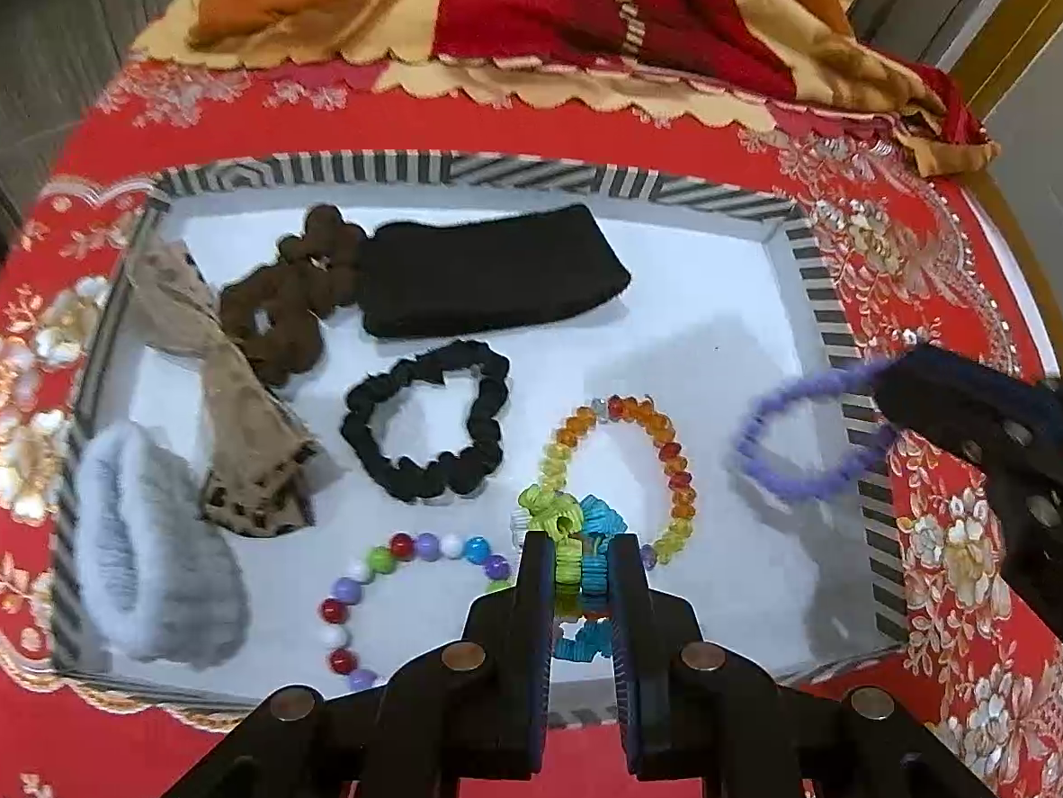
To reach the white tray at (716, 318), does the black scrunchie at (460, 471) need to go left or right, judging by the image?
Right

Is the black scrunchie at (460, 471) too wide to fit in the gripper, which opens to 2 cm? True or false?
True

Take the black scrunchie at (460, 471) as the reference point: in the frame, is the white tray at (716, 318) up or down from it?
Up

